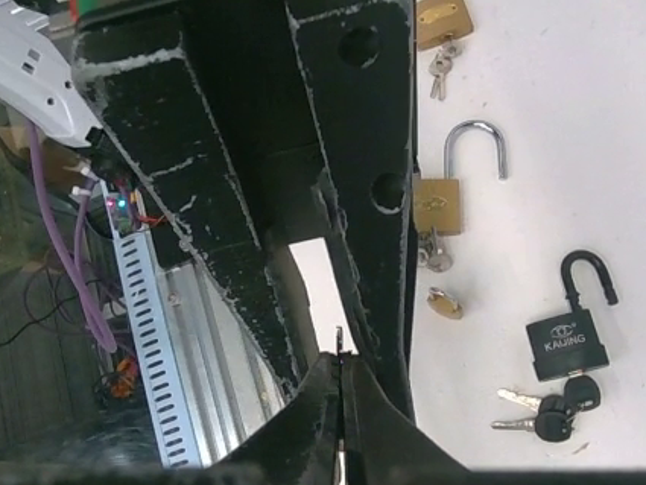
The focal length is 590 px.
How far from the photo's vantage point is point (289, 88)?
0.13 meters

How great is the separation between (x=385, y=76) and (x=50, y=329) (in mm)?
1079

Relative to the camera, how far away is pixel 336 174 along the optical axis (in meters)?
0.13

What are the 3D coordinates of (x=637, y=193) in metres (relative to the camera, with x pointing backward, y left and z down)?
(-0.506, -0.274, -0.043)

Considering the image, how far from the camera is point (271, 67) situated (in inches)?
5.00

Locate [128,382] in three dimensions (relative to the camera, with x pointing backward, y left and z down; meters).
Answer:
(-0.982, 0.324, 0.233)

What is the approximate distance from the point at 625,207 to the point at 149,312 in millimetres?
457

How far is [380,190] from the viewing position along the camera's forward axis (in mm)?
131

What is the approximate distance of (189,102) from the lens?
114 mm

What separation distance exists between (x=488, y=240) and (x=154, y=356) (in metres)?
0.34

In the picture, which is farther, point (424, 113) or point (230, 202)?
point (424, 113)

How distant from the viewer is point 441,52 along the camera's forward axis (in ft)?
1.93

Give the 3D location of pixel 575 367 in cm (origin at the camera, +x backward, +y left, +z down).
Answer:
(-45.4, -20.1, 9.9)

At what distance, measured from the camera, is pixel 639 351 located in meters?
0.47

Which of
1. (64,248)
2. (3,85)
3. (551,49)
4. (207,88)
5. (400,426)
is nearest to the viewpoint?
(400,426)

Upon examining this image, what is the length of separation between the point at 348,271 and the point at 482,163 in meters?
0.44

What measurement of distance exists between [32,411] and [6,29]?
0.73m

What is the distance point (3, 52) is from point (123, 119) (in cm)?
38.0

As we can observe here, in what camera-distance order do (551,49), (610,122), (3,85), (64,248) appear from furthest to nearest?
(551,49) > (610,122) > (64,248) > (3,85)

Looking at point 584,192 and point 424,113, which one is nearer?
point 584,192

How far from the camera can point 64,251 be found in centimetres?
49.0

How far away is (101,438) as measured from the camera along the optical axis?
673 millimetres
